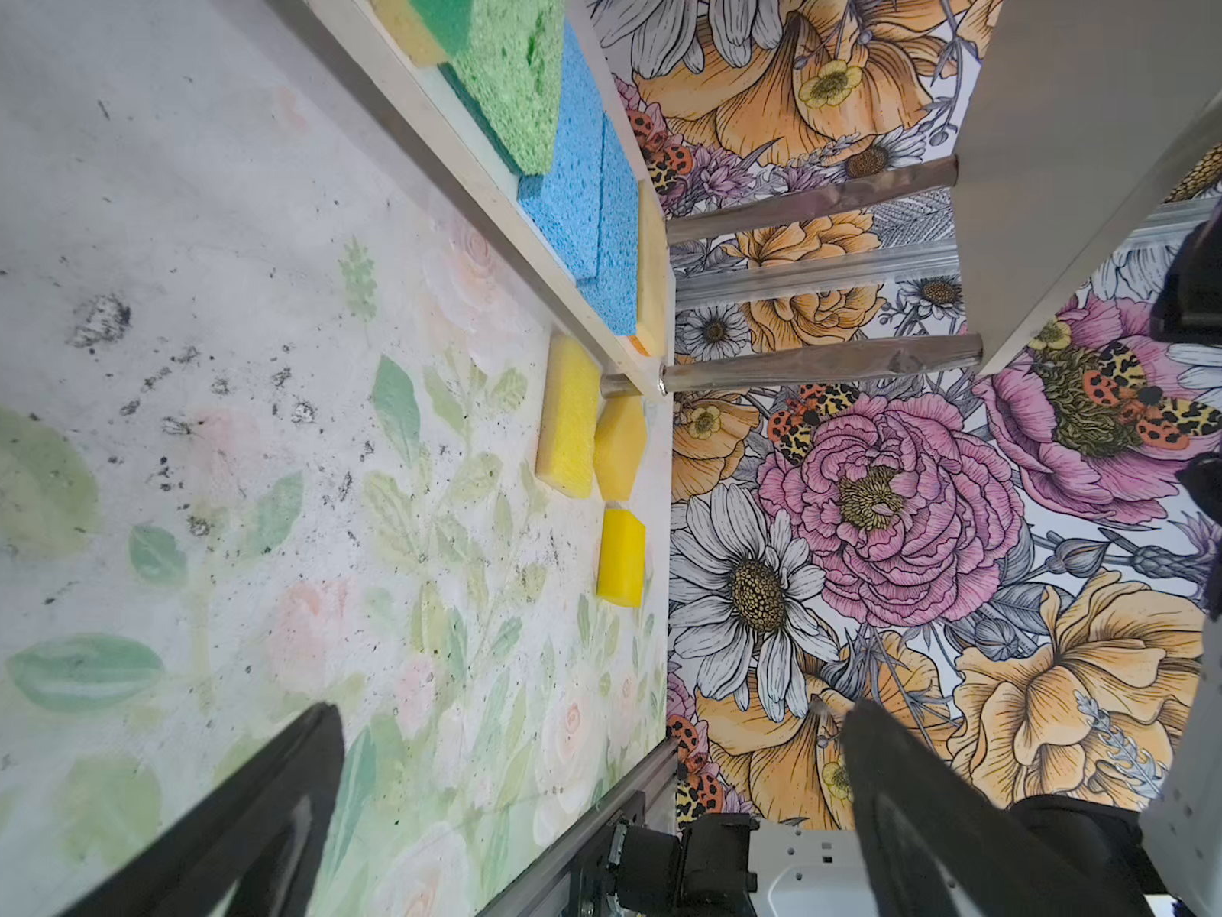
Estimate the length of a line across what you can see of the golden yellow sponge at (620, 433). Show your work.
Physical size ≈ 10.3 cm
Edges: (617, 500), (622, 397)
Apparent size = √((622 - 617)² + (500 - 397)²) = 103 px
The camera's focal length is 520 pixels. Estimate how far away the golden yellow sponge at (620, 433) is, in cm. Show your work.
Distance = focal length · physical size / apparent size = 520 · 10.3 / 103 = 52.0 cm
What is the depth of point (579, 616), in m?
0.473
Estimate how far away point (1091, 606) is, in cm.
67.7
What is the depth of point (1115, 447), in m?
0.708
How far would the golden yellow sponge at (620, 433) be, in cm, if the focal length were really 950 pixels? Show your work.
Distance = focal length · physical size / apparent size = 950 · 10.3 / 103 = 95.0 cm
